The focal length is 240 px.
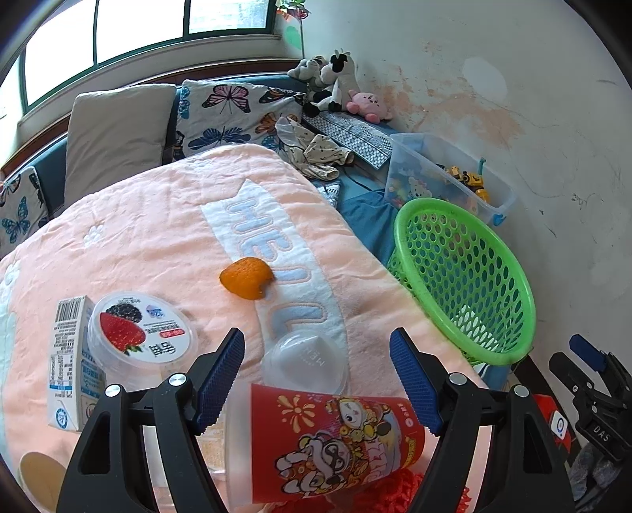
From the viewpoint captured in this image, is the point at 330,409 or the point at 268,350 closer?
the point at 330,409

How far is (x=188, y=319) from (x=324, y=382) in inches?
5.10

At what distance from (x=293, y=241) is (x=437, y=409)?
0.23 meters

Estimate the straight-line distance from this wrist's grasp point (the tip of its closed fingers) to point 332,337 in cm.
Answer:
7.9

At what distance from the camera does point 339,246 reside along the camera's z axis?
10.41 inches

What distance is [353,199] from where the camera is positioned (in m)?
0.83

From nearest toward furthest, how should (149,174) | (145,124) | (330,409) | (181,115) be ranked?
1. (330,409)
2. (149,174)
3. (145,124)
4. (181,115)

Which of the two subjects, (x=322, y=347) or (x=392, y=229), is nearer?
(x=322, y=347)

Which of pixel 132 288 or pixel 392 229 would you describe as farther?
pixel 392 229

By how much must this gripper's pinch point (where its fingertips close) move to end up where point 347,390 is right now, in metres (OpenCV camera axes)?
(0.026, 0.062, 0.044)

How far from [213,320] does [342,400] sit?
0.432ft

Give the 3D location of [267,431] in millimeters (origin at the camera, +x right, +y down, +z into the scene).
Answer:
(-21, 73, 90)

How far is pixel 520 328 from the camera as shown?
0.25m

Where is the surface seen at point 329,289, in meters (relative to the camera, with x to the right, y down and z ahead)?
(0.014, 0.019, 0.232)

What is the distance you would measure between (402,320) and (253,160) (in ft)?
1.10

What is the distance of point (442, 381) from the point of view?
7.2 cm

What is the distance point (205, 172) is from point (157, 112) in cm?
72.5

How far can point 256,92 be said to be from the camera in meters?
0.84

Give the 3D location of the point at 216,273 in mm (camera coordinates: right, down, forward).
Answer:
(-98, 5, 229)

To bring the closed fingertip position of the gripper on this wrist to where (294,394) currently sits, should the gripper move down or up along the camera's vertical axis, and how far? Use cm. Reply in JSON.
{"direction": "down", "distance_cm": 3.3}

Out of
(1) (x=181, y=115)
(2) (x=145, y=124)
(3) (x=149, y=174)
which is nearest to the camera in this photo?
(3) (x=149, y=174)

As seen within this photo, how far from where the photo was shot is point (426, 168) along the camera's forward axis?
632 millimetres

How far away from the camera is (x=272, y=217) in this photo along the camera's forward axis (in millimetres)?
288

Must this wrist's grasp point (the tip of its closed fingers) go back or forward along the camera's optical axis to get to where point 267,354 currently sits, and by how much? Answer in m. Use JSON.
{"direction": "forward", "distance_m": 0.055}

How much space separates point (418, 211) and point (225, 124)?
88.2 centimetres

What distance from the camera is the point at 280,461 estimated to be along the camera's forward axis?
0.08 metres

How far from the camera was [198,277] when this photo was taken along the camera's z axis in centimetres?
22.2
